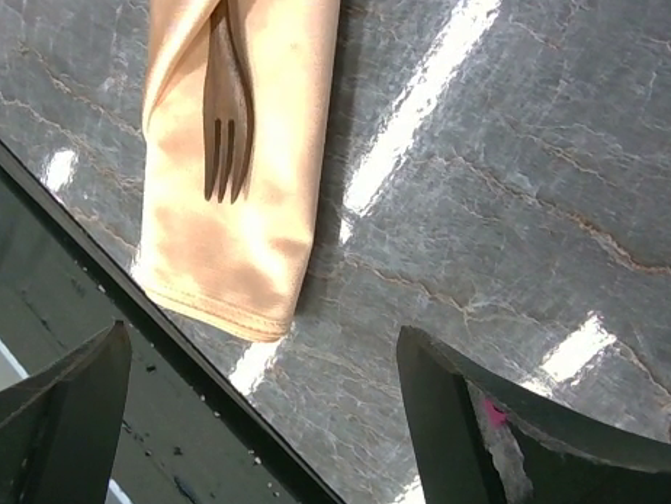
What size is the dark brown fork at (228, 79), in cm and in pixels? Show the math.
Physical span ≈ 7.9 cm
Opposite edges: (228, 0), (228, 201)
Span in the image = 201 - 0 = 201 px
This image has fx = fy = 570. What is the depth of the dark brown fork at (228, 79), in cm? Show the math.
Distance from the camera = focal length × physical span / span in the image = 570 × 7.9 / 201 = 22.4 cm
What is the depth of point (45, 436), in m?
0.09
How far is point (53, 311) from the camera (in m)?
0.37
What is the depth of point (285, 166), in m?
0.22
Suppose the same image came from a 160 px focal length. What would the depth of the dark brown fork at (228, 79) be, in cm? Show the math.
Distance from the camera = focal length × physical span / span in the image = 160 × 7.9 / 201 = 6.3 cm
